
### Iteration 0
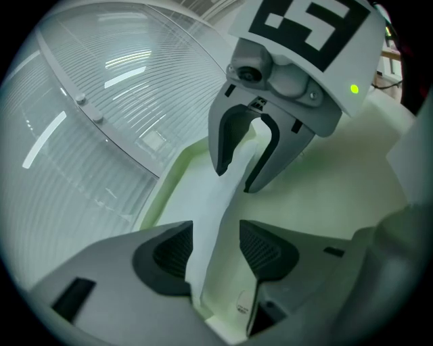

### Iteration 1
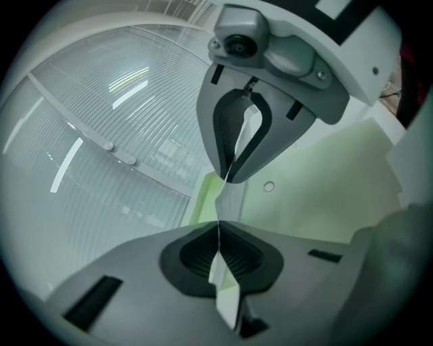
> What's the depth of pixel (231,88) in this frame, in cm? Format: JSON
{"estimate_cm": 8}
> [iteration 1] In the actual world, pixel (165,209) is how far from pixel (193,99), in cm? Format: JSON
{"estimate_cm": 54}
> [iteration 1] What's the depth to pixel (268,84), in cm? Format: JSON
{"estimate_cm": 6}
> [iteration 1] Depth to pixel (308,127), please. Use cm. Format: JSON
{"estimate_cm": 7}
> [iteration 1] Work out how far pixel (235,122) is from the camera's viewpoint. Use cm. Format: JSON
{"estimate_cm": 11}
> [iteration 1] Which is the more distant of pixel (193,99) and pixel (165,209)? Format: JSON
{"estimate": "pixel (193,99)"}
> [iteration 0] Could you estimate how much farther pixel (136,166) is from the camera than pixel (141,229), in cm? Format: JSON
{"estimate_cm": 7}
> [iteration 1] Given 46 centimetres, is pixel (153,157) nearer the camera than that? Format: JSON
{"estimate": true}
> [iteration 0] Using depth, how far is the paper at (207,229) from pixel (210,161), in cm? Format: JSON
{"estimate_cm": 12}
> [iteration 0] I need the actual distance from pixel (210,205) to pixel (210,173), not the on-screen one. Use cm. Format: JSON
{"estimate_cm": 6}
